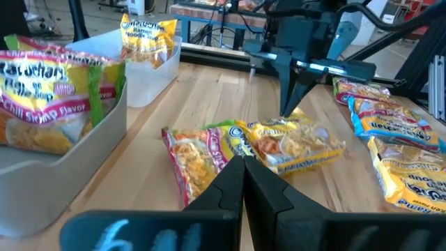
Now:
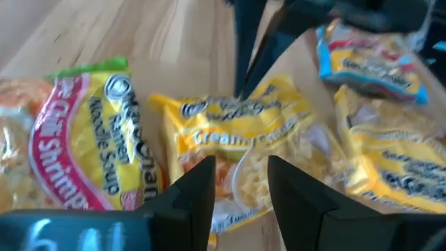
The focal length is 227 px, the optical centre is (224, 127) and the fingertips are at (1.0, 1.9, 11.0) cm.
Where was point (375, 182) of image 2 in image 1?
[404, 190]
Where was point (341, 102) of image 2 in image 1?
[372, 146]
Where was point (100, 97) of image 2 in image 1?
[228, 136]
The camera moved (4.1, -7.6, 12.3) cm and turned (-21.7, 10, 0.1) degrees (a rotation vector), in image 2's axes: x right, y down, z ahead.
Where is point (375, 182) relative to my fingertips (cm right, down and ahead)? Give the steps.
Match in image 1: (404, 190)
Lens distortion: small
With the camera's turn undone = (404, 190) rotated by (21.7, -10, -0.1) degrees = (343, 100)
Parallax in y = 100 - 182 = -82 px
Pixels from centre = 100 - 127 = -27 px
Depth = (focal length * move down - pixels from centre * move ahead) / parallax = (227 * (-7.6) - (-27) * 12.3) / (-82) = (-1725.2 - (-332.1)) / (-82) = -1393.1 / (-82) = 17.0 cm
Right of the camera: about 11.5 cm
Down from the camera: about 4.2 cm
From the fingertips = (right, down, depth) - fingertips = (11.5, 4.2, 17.0) - (1.0, 1.9, 11.0) = (10.5, 2.3, 6.0) cm
Between the fingers? no
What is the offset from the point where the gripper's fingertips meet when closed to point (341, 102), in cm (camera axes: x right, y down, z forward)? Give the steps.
Match in image 1: (372, 146)
Lens distortion: small
With the camera's turn undone = (372, 146) rotated by (21.7, -10, -0.1) degrees = (325, 60)
Parallax in y = 60 - 102 = -42 px
Pixels from centre = 60 - 127 = -67 px
Depth = (focal length * move down - pixels from centre * move ahead) / parallax = (227 * (-7.6) - (-67) * 12.3) / (-42) = (-1725.2 - (-824.1)) / (-42) = -901.1 / (-42) = 21.5 cm
Right of the camera: about 11.2 cm
Down from the camera: about -2.4 cm
From the fingertips = (right, down, depth) - fingertips = (11.2, -2.4, 21.5) - (1.0, 1.9, 11.0) = (10.2, -4.3, 10.5) cm
Between the fingers? no
